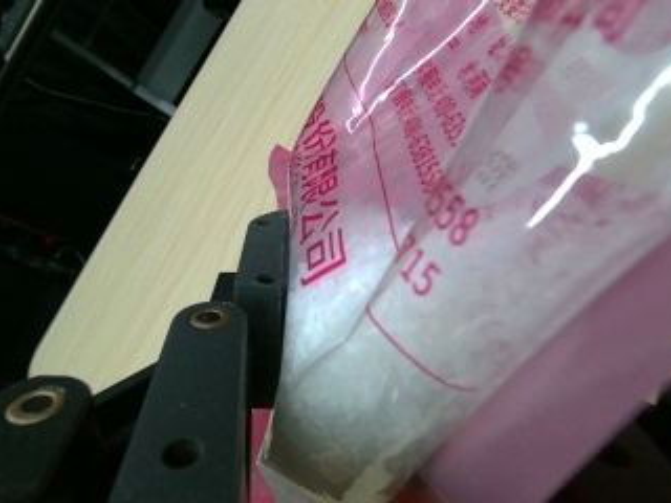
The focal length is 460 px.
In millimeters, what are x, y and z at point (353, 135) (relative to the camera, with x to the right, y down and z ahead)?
(4, -25, 97)

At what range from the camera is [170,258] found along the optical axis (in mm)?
355

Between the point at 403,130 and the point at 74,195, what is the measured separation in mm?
1908

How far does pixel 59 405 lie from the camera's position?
0.190ft

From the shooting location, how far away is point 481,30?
9.1cm

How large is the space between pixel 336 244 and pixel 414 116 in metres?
0.030

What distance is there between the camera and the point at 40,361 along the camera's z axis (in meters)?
0.460

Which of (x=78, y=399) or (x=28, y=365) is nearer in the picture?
(x=78, y=399)

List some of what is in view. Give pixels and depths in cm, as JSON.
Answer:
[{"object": "bag", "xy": [491, 210], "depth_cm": 5.6}]

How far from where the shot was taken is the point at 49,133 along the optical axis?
1.589 metres

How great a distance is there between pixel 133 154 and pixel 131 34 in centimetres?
46.9

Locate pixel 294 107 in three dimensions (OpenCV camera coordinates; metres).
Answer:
(-0.029, -0.102, 0.321)

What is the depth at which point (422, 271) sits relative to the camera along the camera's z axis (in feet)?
0.203

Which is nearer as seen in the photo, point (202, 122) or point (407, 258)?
point (407, 258)

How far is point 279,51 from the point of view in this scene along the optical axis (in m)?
0.370

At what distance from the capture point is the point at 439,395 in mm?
61

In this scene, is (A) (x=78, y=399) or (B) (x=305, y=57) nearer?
(A) (x=78, y=399)

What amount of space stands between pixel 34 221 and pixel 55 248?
12.8cm
